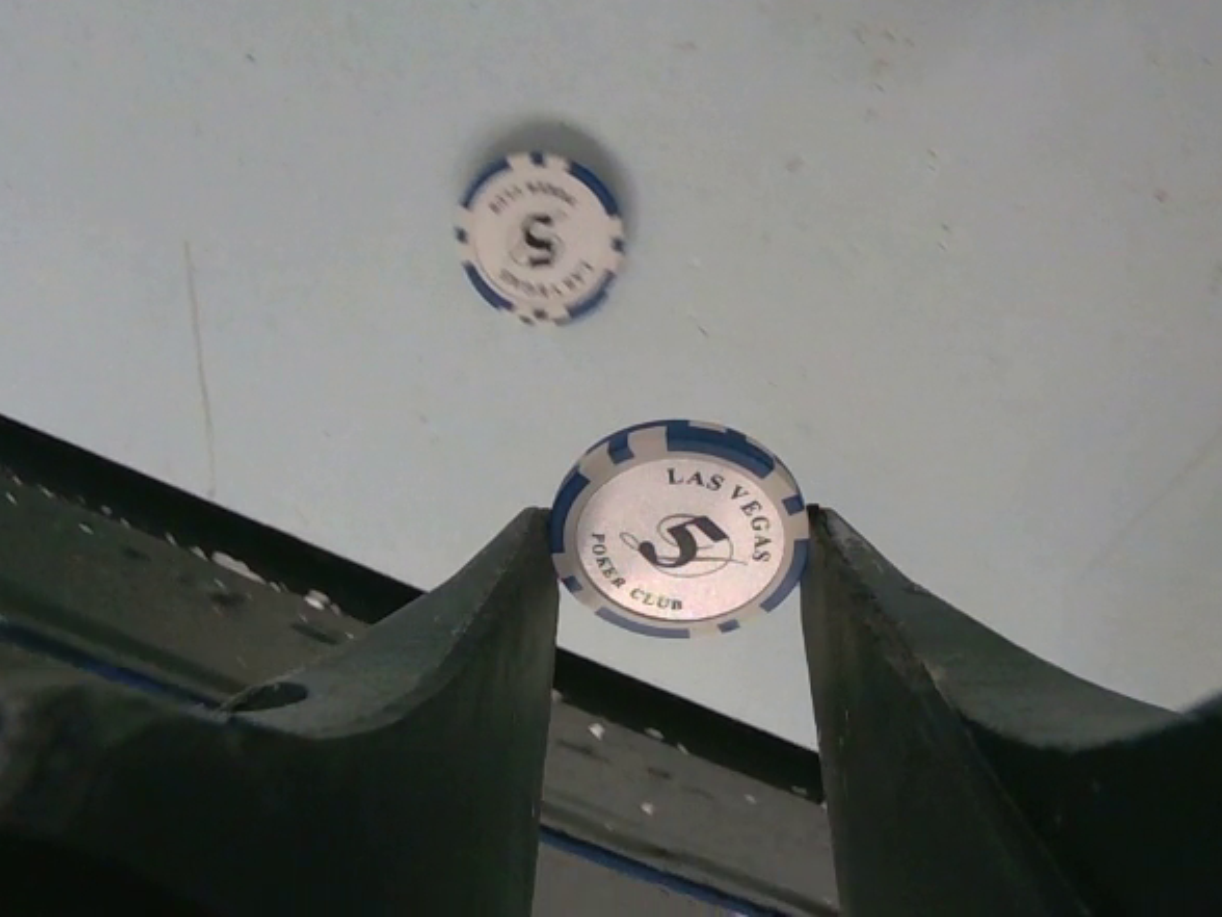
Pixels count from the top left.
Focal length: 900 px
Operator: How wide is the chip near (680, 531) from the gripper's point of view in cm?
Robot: around 3.8 cm
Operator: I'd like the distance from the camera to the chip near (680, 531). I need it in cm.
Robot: around 13.4 cm
